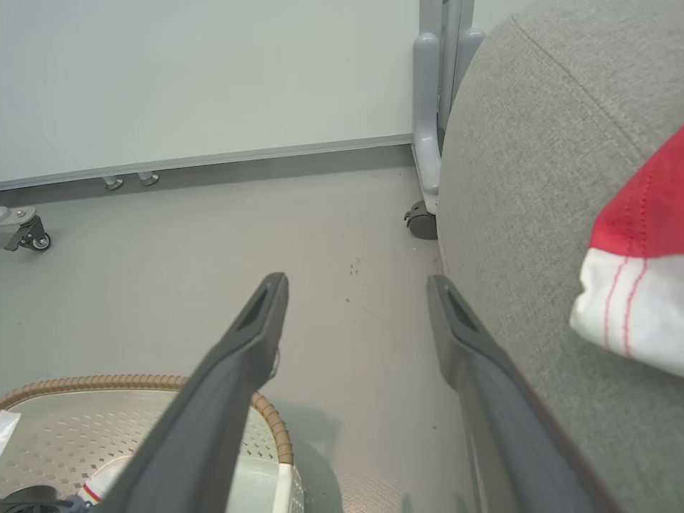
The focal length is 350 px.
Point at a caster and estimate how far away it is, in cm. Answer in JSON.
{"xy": [422, 221], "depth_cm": 56.3}
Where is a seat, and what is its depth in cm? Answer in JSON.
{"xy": [529, 179], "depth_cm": 18.4}
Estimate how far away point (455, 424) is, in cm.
40.6
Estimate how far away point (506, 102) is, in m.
0.23
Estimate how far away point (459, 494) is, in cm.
36.3
